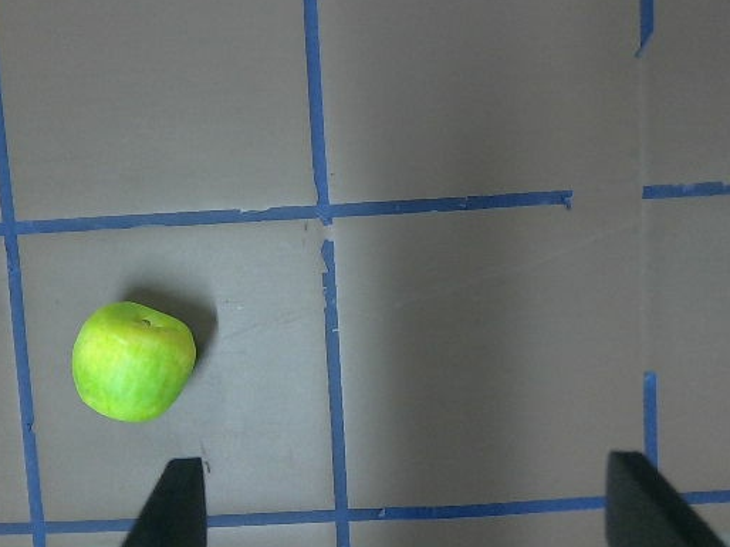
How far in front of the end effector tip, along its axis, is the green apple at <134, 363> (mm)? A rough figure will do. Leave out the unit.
267
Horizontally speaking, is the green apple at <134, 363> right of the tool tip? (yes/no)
No.
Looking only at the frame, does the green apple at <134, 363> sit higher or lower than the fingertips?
Higher.
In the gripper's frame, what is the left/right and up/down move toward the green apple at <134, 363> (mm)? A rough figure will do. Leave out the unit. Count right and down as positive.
-157, 59
